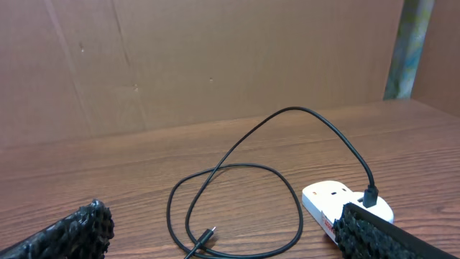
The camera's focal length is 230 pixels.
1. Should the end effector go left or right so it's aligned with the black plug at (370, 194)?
Right.
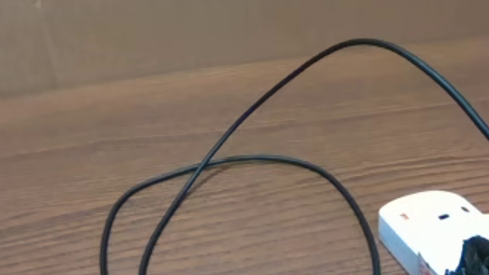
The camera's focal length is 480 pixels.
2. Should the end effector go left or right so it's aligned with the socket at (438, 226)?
Right.
